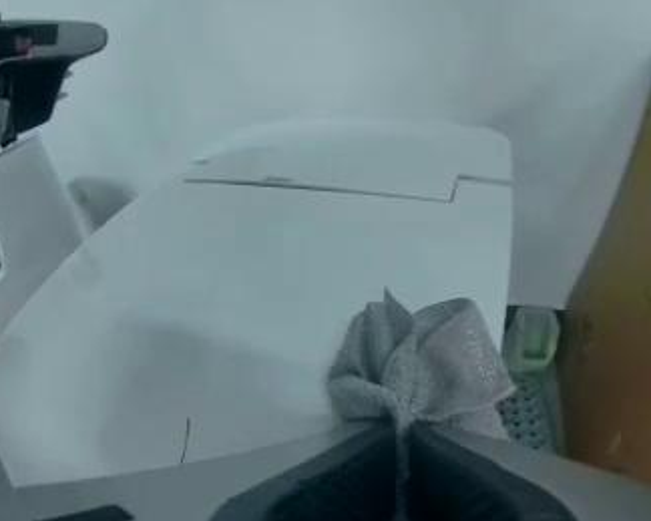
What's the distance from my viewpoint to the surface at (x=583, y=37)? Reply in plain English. 0.270 m, roughly.
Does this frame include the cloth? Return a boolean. true
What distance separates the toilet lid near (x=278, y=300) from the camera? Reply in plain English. Its depth is about 0.188 m.
